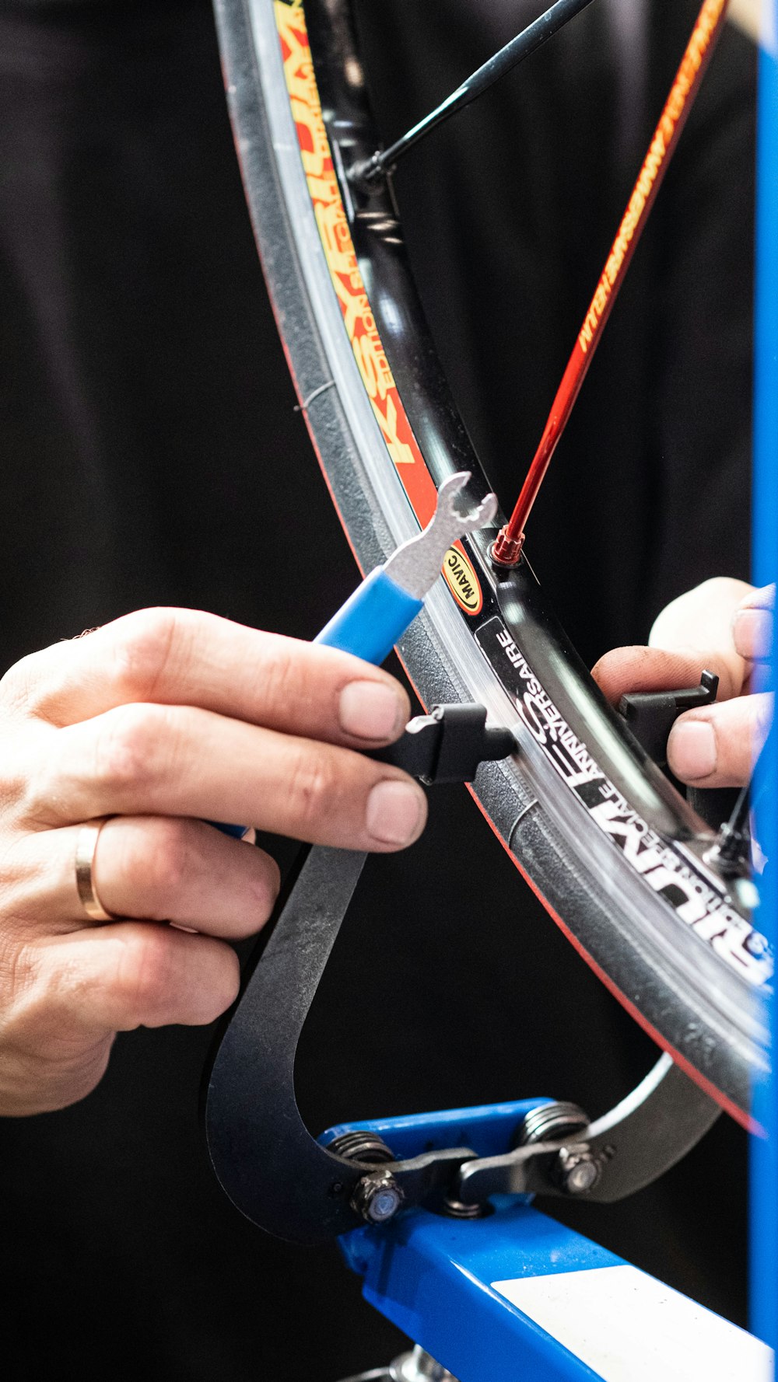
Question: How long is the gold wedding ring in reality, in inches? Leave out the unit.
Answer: 0.8

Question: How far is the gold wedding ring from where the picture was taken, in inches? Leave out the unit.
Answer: 12.2

